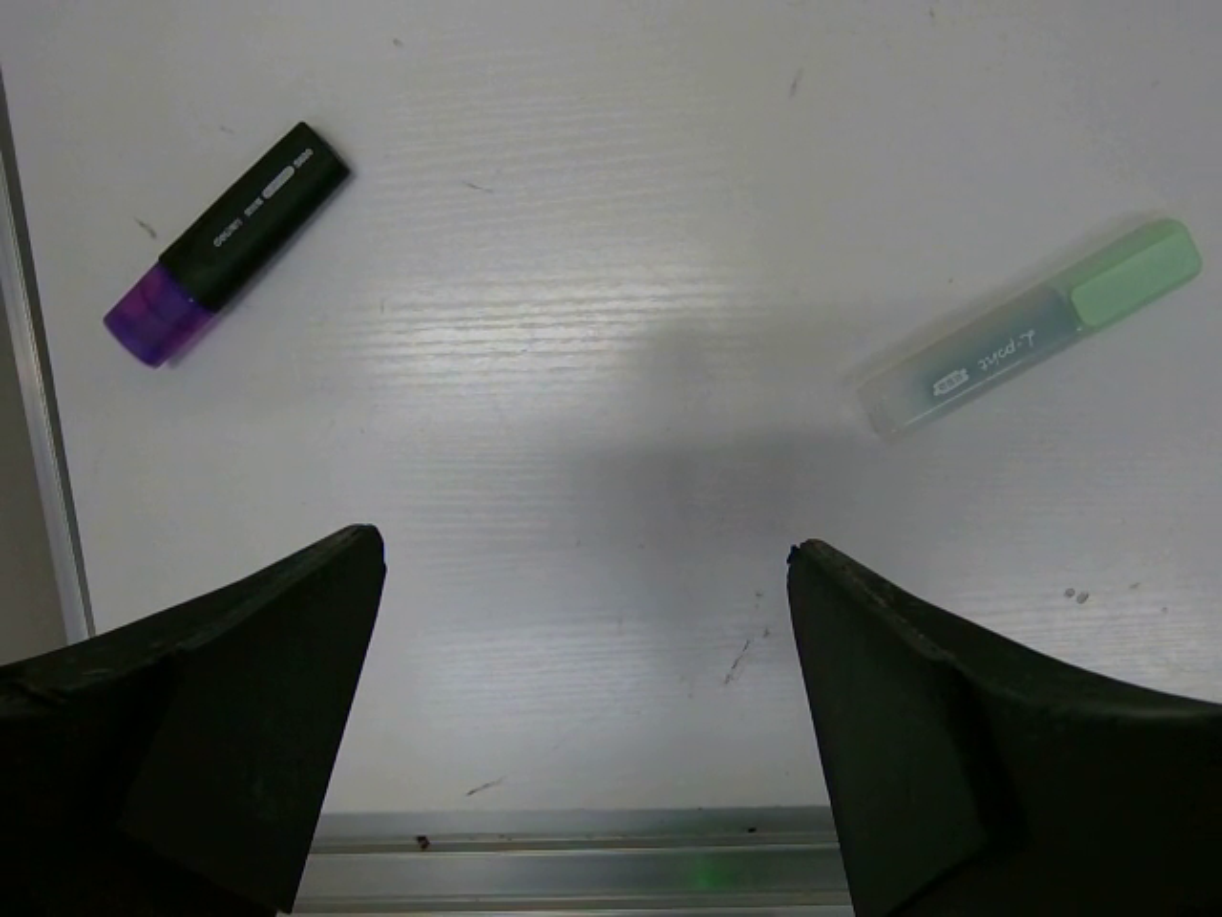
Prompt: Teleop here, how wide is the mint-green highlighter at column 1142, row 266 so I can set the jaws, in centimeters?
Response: Somewhere near 2.3 centimeters.

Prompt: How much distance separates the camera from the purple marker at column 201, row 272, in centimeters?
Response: Approximately 26.6 centimeters.

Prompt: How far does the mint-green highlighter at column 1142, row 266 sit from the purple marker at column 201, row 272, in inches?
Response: That's roughly 12.7 inches.

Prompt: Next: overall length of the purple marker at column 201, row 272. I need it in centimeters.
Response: Looks like 10.4 centimeters.

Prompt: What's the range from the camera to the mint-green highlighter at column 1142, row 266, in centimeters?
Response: I'd estimate 24.7 centimeters.

